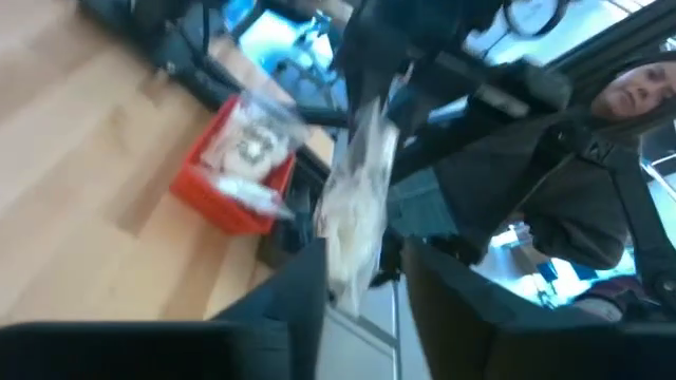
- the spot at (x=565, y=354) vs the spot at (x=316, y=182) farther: spot at (x=316, y=182)
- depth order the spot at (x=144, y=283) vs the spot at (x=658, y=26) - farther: spot at (x=658, y=26)
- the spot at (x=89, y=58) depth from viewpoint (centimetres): 35.9
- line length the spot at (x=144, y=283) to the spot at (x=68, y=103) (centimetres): 18.5
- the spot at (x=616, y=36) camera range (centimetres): 36.8
